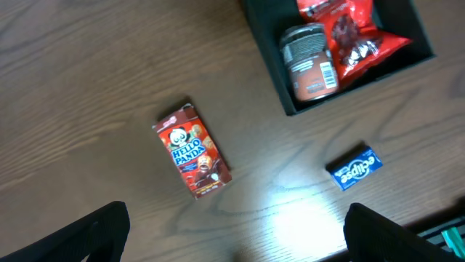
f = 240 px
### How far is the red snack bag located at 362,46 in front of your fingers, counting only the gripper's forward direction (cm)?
29.0 cm

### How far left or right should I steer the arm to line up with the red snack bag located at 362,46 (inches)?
7.4 in to the right

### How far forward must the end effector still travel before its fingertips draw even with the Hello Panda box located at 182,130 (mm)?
273 mm

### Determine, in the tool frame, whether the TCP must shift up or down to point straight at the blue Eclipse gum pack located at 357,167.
down

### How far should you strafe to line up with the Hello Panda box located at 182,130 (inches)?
3.3 in to the left

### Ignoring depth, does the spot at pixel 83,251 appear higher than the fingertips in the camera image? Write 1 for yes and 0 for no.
0

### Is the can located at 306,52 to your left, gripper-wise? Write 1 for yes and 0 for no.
0

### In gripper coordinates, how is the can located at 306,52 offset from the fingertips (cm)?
10.2 cm to the right, then 2.6 cm up, then 27.5 cm forward

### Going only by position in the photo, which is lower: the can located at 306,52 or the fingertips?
the fingertips

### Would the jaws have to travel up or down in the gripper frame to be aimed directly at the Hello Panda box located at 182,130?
down

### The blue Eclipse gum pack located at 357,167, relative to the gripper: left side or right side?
right

